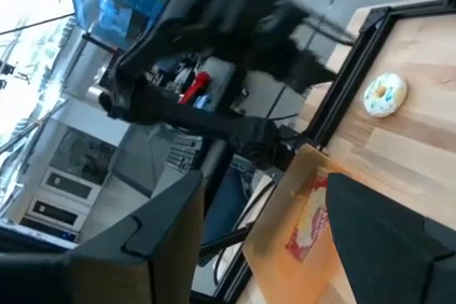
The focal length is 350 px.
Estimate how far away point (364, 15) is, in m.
0.81
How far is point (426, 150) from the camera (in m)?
0.52
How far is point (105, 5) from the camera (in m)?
1.10
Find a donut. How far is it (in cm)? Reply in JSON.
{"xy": [387, 88], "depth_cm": 61.6}
